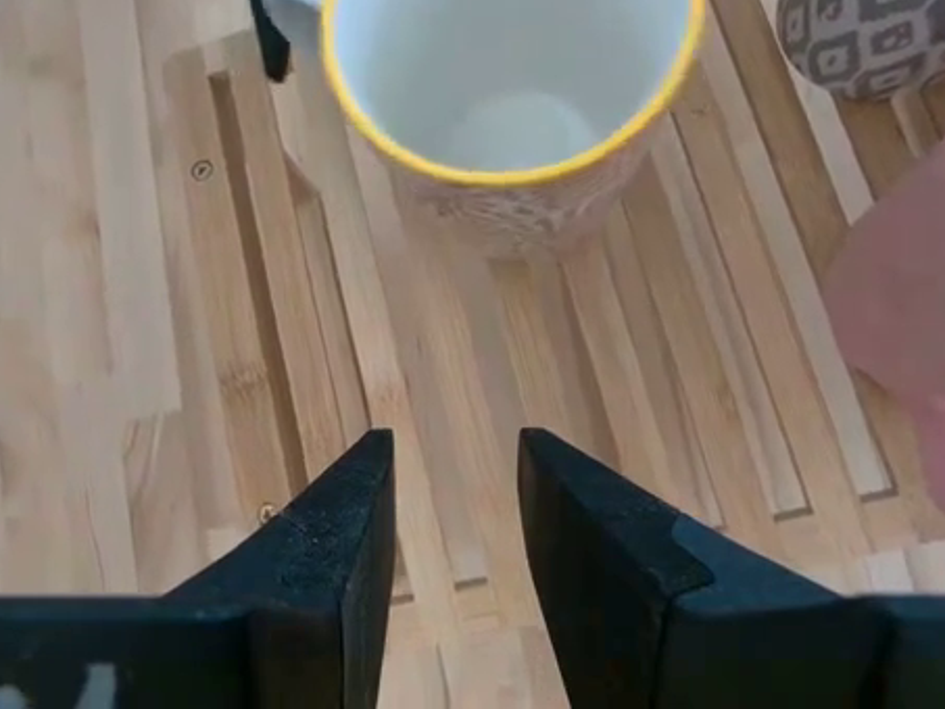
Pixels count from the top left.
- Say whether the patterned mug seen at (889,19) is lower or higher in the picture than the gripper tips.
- In the picture, the patterned mug seen at (889,19) appears higher than the gripper tips.
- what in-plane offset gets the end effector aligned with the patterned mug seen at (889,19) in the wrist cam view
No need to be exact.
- Adjust 0.13m right and 0.07m up.
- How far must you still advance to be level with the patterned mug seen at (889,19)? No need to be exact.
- About 0.11m along the axis.
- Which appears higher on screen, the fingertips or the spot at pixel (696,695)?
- The fingertips are higher in the picture.
